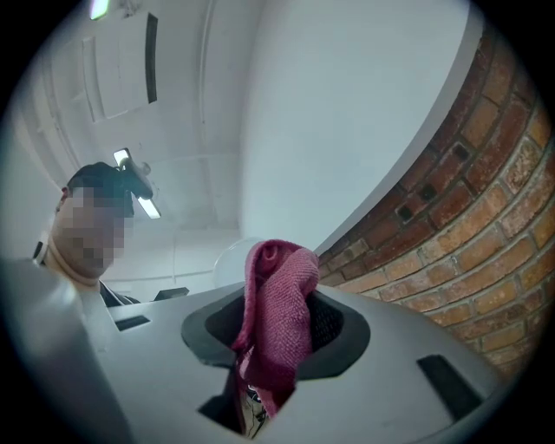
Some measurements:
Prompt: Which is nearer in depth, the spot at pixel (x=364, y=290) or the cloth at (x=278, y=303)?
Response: The nearer to the camera, of the spot at pixel (x=364, y=290) and the cloth at (x=278, y=303), is the cloth at (x=278, y=303).

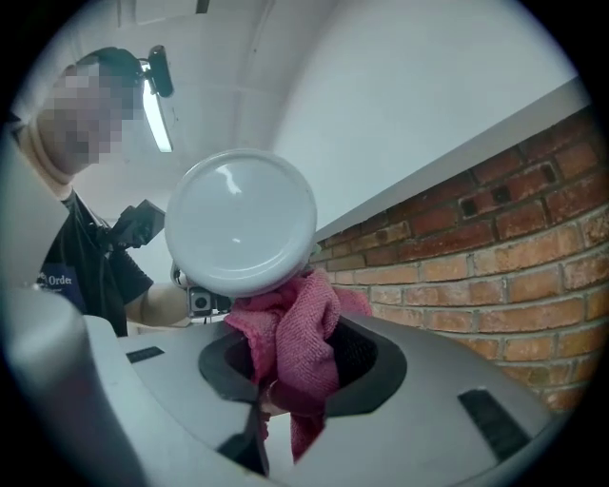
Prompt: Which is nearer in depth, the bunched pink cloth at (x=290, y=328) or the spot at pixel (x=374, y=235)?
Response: The nearer to the camera, of the bunched pink cloth at (x=290, y=328) and the spot at pixel (x=374, y=235), is the bunched pink cloth at (x=290, y=328).

